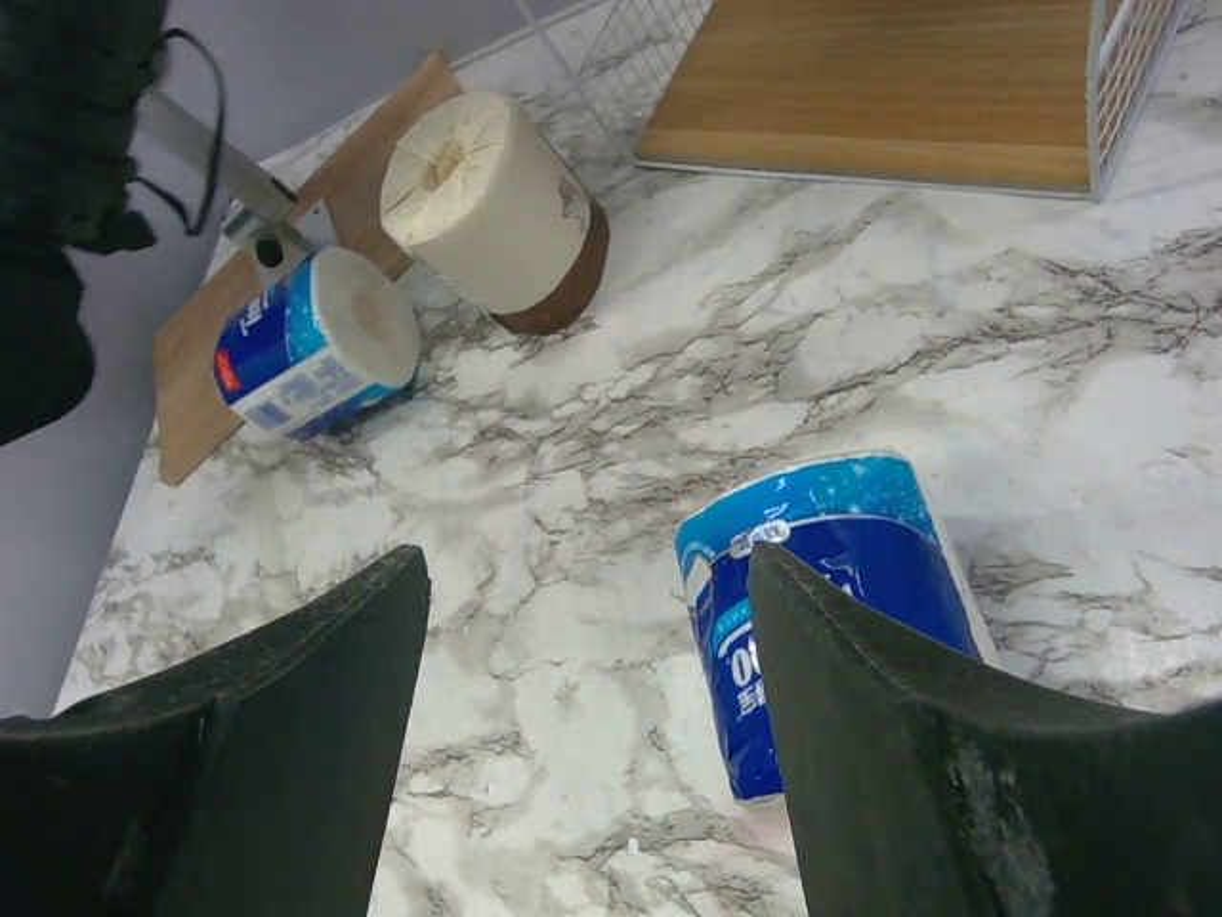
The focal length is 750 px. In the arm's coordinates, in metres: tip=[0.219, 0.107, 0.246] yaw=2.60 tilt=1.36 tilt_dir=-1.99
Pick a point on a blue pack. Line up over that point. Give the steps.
Blue pack: pixel (850, 514)
Going straight down, the gripper lands at: (873, 706)
Error right in the picture ≈ 0.024 m (measured parallel to the ground, though from here the point appears left of the landing spot)
Error up in the picture ≈ 0.052 m
Picture right, in the arm's axes = (cos(yaw), sin(yaw)) = (cos(2.60), sin(2.60)) = (-0.857, 0.516)
Picture up, in the arm's axes = (-sin(yaw), cos(yaw)) = (-0.516, -0.857)
Move = error right × picture right + error up × picture up = 0.024 × (-0.857, 0.516) + 0.052 × (-0.516, -0.857) = (-0.047, -0.032) m
New position = tip + move = (0.219, 0.107) + (-0.047, -0.032) = (0.172, 0.075) m
Length of the move = √((-0.047)² + (-0.032)²) = 0.057 m
Already lined up (within 0.02 m)? 0.057 ≥ 0.02, so no
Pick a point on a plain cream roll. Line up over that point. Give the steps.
Plain cream roll: pixel (482, 201)
Going straight down, the gripper lands at: (873, 706)
Error right in the picture ≈ -0.148 m
Error up in the picture ≈ 0.275 m
Picture right, in the arm's axes = (cos(yaw), sin(yaw)) = (cos(2.60), sin(2.60)) = (-0.857, 0.516)
Picture up, in the arm's axes = (-sin(yaw), cos(yaw)) = (-0.516, -0.857)
Move = error right × picture right + error up × picture up = -0.148 × (-0.857, 0.516) + 0.275 × (-0.516, -0.857) = (-0.015, -0.312) m
New position = tip + move = (0.219, 0.107) + (-0.015, -0.312) = (0.204, -0.205) m
Length of the move = √((-0.015)² + (-0.312)²) = 0.312 m
Already lined up (within 0.02 m)? 0.312 ≥ 0.02, so no
